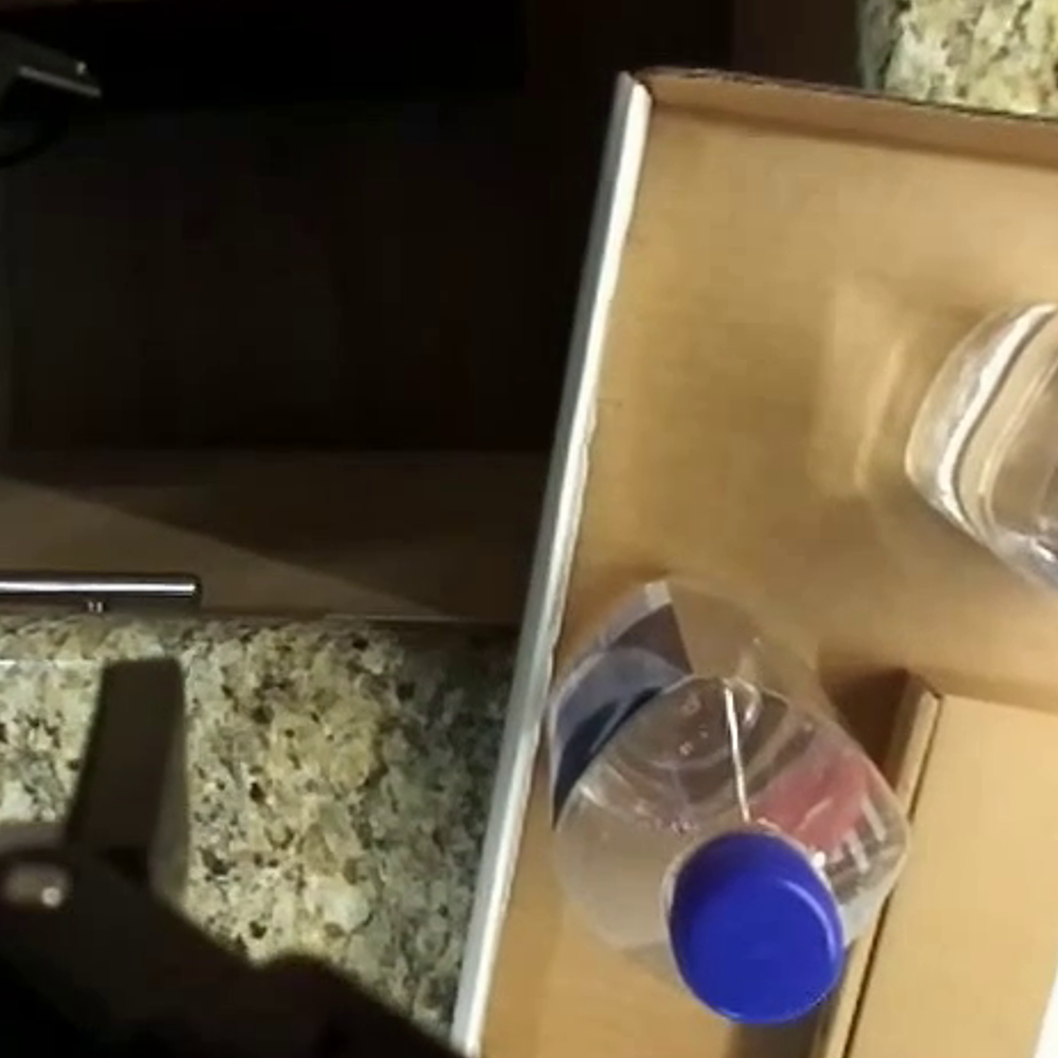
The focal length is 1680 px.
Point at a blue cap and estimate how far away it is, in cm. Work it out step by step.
Location: (752, 917)
Opposite edges: (755, 832), (755, 1022)
Span in the image = 1022 - 832 = 190 px
True span ≈ 3.4 cm
Distance = focal length · true span / span in the image = 1680 · 3.4 / 190 = 30.1 cm
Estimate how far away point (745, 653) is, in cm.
38.6
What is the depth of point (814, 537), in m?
0.467
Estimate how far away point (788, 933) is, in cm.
29.8
